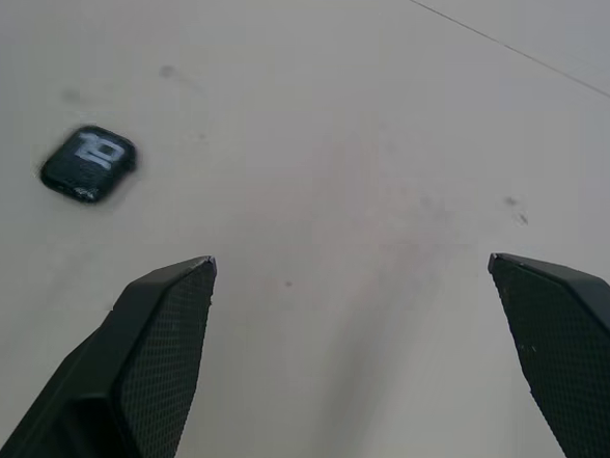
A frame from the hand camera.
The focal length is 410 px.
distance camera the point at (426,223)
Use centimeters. 20.2 centimeters
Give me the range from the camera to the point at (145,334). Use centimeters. 6.4 centimeters
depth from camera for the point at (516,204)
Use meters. 0.214 meters
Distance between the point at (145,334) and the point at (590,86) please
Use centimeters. 30.6 centimeters
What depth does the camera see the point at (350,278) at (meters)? 0.186 meters
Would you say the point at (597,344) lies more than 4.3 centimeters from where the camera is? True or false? True
